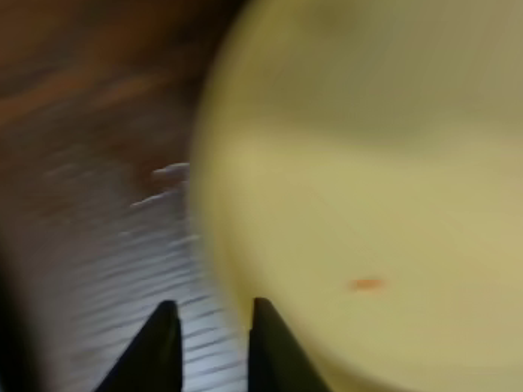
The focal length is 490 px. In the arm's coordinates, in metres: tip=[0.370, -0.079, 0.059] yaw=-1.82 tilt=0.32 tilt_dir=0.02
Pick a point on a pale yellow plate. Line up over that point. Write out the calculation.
Pale yellow plate: pixel (447, 112)
Going straight down, the gripper lands at: (228, 242)
Offset right in the picture ~ 0.069 m
Offset up in the picture ~ 0.044 m
Picture right, in the arm's axes = (cos(yaw), sin(yaw)) = (cos(-1.82), sin(-1.82)) = (-0.247, -0.969)
Picture up, in the arm's axes = (-sin(yaw), cos(yaw)) = (0.969, -0.247)
Move = offset right * picture right + offset up * picture up = 0.069 * (-0.247, -0.969) + 0.044 * (0.969, -0.247) = (0.026, -0.078) m
New position = tip + move = (0.370, -0.079) + (0.026, -0.078) = (0.396, -0.157) m
Distance to move = sqrt(0.026**2 + (-0.078)**2) = 0.082 m
Lined up already (within 0.02 m)? 0.082 >= 0.02, so no
